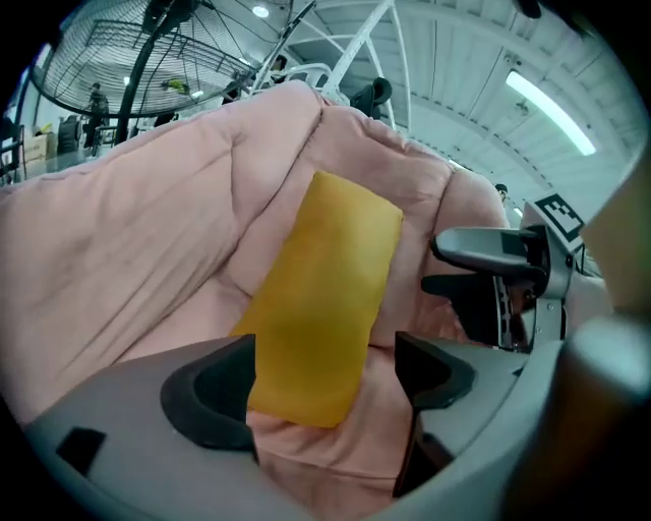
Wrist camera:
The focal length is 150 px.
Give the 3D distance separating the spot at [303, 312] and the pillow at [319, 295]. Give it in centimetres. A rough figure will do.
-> 2 centimeters
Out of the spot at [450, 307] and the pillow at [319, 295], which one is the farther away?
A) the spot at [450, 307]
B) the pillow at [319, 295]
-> A
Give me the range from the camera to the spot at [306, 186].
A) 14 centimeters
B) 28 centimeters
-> B
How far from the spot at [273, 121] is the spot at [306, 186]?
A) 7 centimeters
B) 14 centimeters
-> B
